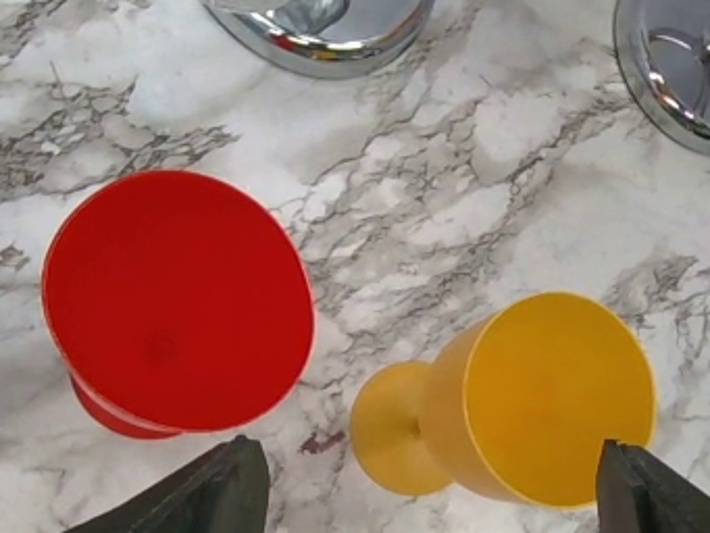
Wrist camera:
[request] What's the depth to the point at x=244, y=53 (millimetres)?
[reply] 475 mm
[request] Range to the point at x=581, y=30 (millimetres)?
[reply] 548 mm
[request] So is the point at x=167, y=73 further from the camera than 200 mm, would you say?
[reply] yes
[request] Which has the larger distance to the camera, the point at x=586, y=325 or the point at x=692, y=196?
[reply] the point at x=692, y=196
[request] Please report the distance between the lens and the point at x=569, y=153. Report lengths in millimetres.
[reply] 523 mm
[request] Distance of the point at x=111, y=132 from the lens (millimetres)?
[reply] 444 mm
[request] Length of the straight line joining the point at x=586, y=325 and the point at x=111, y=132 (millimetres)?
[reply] 263 mm
